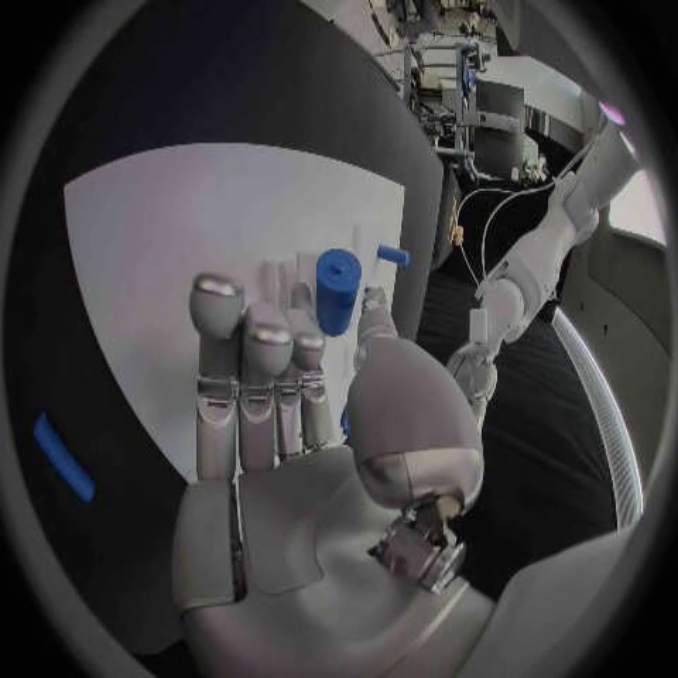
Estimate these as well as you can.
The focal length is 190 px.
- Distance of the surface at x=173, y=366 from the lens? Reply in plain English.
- 9.2 centimeters.
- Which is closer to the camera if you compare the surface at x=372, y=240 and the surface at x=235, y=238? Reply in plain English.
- The surface at x=235, y=238 is nearer the lens.
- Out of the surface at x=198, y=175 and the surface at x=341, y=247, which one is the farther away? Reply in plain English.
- The surface at x=341, y=247, it's more distant.
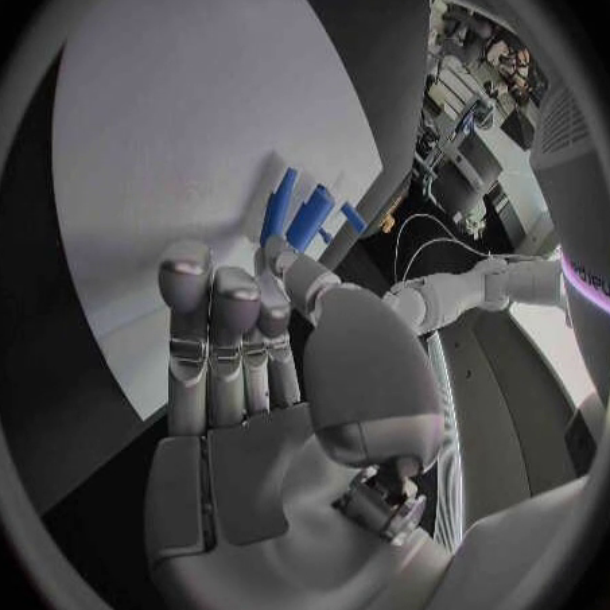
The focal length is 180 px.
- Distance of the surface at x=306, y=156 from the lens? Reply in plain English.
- 12.4 centimeters.
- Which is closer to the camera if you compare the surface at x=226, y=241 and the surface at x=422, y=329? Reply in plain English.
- The surface at x=226, y=241 is nearer the lens.
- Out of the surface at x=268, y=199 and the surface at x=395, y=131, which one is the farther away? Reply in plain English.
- The surface at x=395, y=131, it's more distant.
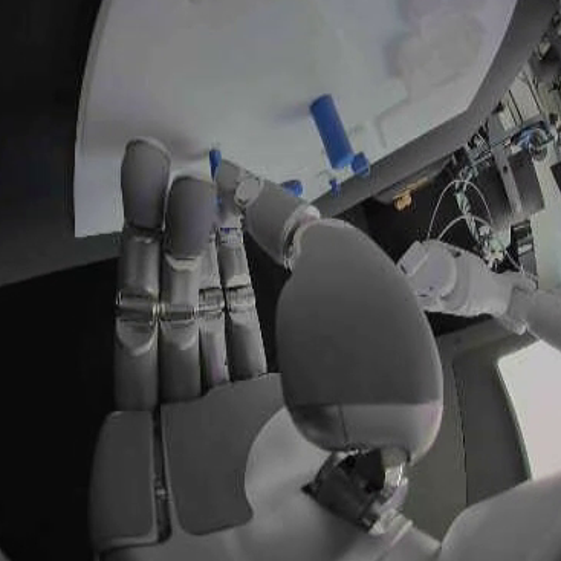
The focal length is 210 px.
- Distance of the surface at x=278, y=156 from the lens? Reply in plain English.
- 18.0 centimeters.
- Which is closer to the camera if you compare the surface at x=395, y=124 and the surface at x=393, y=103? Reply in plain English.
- The surface at x=393, y=103 is nearer the lens.
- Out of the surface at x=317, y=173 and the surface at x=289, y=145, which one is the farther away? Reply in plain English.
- The surface at x=317, y=173, it's more distant.
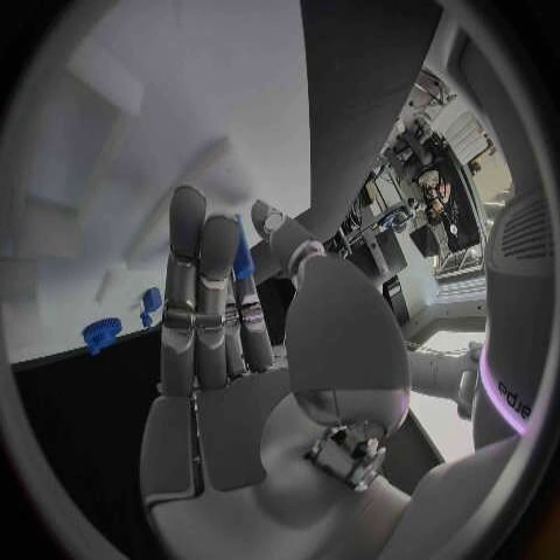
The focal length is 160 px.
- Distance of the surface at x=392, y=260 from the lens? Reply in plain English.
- 108.9 centimeters.
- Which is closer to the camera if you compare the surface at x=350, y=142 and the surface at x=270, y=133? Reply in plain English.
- The surface at x=270, y=133 is nearer the lens.
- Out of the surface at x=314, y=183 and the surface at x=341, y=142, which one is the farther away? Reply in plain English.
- The surface at x=314, y=183, it's more distant.
